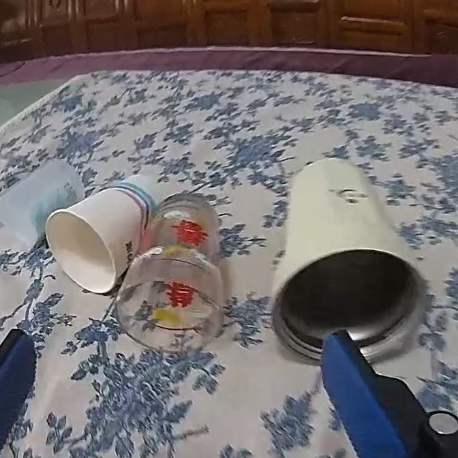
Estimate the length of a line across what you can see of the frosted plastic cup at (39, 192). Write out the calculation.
Real span ≈ 9.3 cm
Edge pixels: (6, 229), (68, 162)
Span in the image = √((68 − 6)² + (229 − 162)²) = 91 px
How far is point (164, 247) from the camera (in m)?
0.259
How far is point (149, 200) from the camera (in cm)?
32.9
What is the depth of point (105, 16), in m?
1.408
